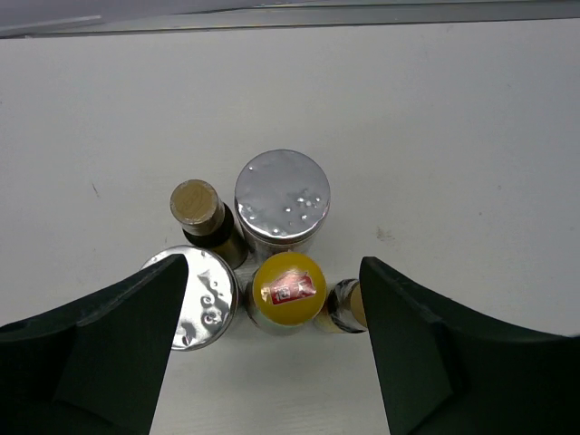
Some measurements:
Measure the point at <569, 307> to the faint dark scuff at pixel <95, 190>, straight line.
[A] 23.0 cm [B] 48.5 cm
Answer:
[B]
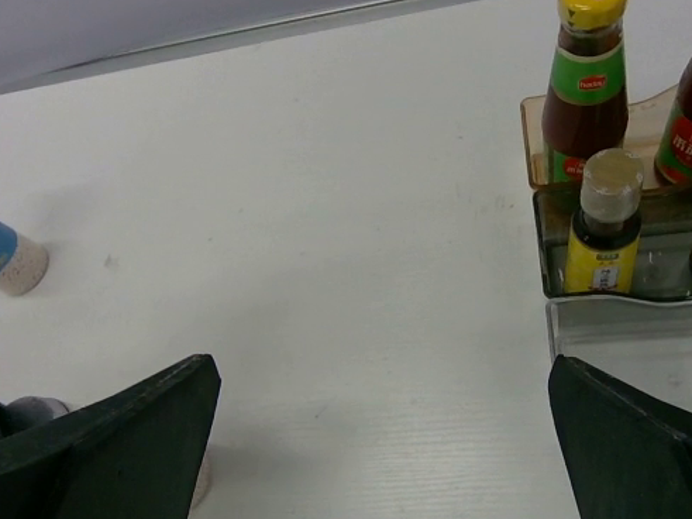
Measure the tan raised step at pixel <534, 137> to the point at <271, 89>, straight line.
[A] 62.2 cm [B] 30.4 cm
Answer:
[B]
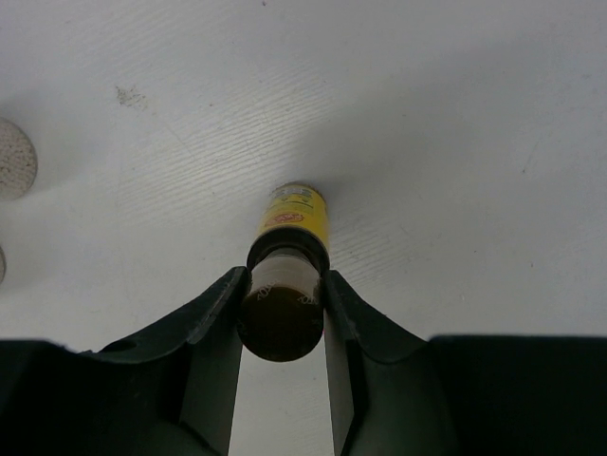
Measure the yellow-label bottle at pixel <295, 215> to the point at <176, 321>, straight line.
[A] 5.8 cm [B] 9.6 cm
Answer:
[B]
